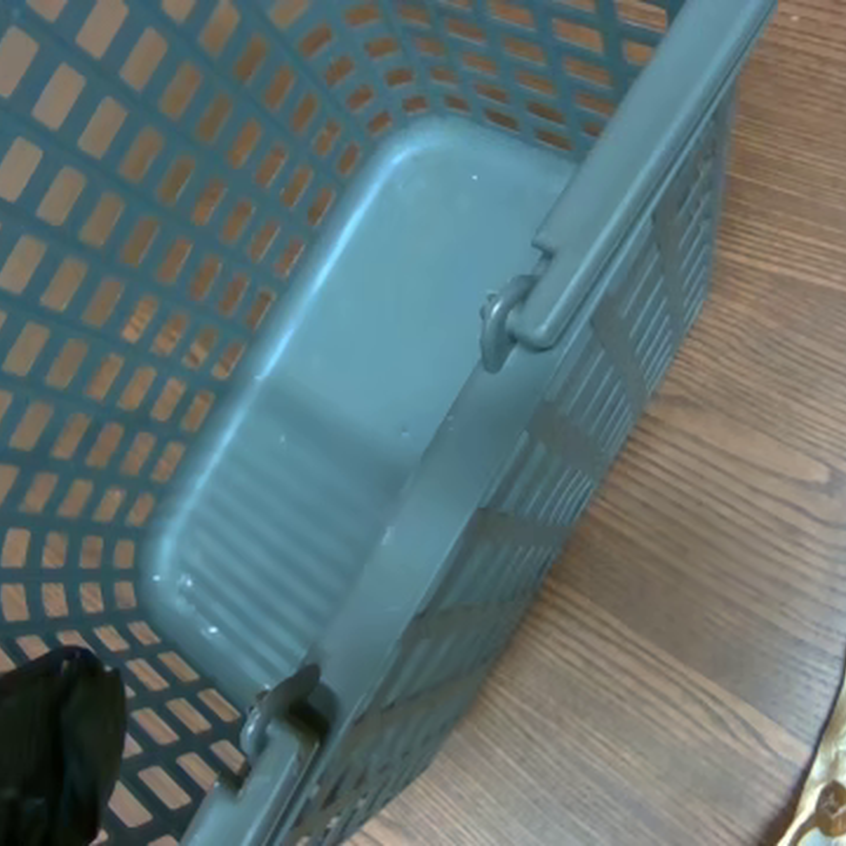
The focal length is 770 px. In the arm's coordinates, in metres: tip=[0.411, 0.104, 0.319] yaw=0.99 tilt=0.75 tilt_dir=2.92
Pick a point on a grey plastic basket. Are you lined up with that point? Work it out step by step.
Grey plastic basket: pixel (219, 292)
Spot straight below the gripper: (675, 632)
Gap right in the picture ≈ -0.239 m
Gap up in the picture ≈ 0.187 m
Picture right, in the arm's axes = (cos(yaw), sin(yaw)) = (cos(0.99), sin(0.99)) = (0.549, 0.836)
Picture up, in the arm's axes = (-sin(yaw), cos(yaw)) = (-0.836, 0.549)
Move = gap right × picture right + gap up × picture up = -0.239 × (0.549, 0.836) + 0.187 × (-0.836, 0.549) = (-0.288, -0.097) m
New position = tip + move = (0.411, 0.104) + (-0.288, -0.097) = (0.123, 0.007) m
Distance to move = √((-0.288)² + (-0.097)²) = 0.304 m
Lined up (within 0.02 m)? 0.304 ≥ 0.02, so no
